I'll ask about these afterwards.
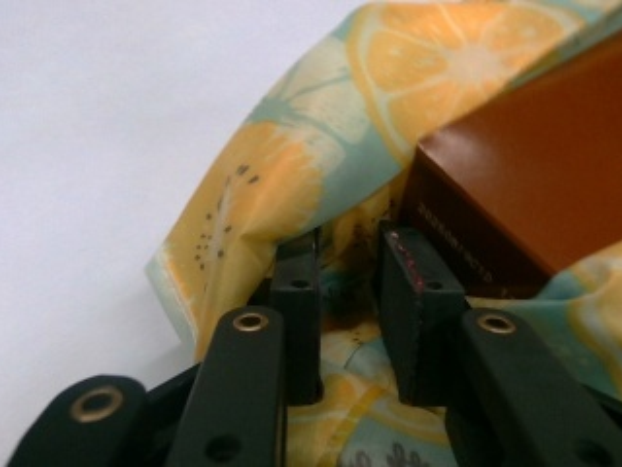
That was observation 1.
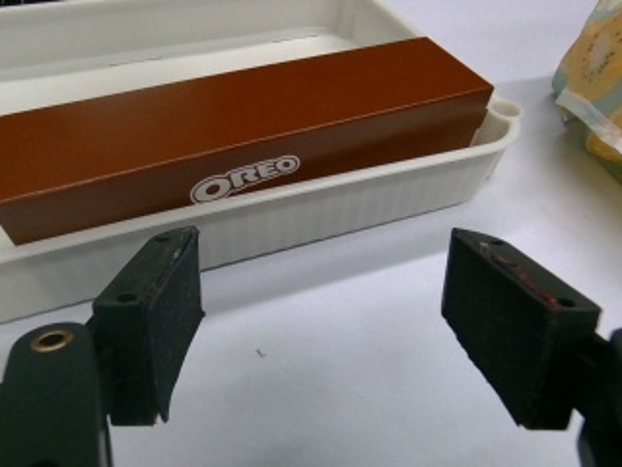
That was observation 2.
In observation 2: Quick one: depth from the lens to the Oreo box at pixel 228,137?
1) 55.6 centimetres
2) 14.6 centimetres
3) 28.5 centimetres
2
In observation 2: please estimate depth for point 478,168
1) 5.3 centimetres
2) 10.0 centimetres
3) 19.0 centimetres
3
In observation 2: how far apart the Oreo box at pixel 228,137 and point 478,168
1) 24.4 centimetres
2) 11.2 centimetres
2
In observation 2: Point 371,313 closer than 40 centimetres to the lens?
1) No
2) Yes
2
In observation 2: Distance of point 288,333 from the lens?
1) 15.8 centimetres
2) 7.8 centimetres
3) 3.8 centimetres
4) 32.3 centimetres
1
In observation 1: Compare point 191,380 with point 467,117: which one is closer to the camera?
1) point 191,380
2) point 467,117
1
